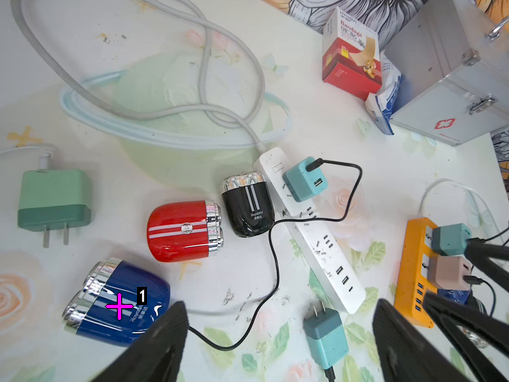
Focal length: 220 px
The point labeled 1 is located 163 mm from the end effector's fingertips.
